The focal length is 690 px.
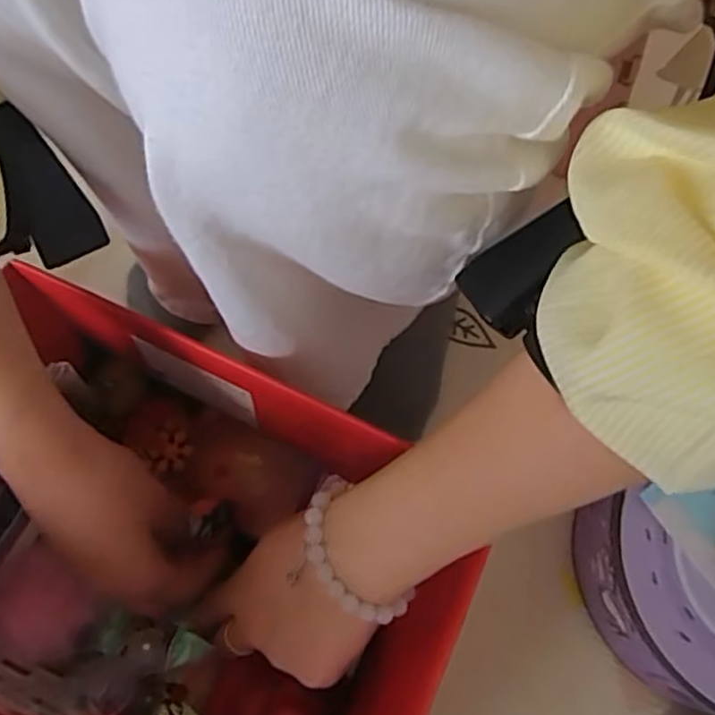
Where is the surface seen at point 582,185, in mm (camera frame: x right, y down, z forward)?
(72, -56, 223)

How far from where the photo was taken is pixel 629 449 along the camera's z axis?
0.208 m

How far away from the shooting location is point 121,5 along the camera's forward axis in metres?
0.163

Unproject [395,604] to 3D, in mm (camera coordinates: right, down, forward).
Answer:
(16, 104, 297)

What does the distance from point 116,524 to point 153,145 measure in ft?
0.689

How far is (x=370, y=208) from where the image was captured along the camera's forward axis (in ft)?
0.649

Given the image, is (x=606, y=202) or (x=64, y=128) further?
(x=64, y=128)

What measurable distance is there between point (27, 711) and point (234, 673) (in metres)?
0.098

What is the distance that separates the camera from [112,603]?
0.398m

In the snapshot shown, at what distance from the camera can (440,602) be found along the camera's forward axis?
1.040 feet

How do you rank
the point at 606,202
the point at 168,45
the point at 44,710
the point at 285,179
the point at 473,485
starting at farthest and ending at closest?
1. the point at 44,710
2. the point at 473,485
3. the point at 606,202
4. the point at 285,179
5. the point at 168,45

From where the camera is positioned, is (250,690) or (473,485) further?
(250,690)

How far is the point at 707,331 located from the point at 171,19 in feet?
0.486

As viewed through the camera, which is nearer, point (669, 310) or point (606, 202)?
point (669, 310)

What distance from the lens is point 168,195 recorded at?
0.200 meters

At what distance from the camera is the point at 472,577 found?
1.015 ft

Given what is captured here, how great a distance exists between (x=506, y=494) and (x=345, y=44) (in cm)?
15.8

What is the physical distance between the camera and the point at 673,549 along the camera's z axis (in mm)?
430

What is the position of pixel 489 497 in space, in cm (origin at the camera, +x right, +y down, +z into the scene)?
(4.7, 4.9, 24.7)

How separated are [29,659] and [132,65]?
1.092 ft

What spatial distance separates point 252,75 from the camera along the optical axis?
0.514 ft

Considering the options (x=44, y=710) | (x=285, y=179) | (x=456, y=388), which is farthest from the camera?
(x=456, y=388)
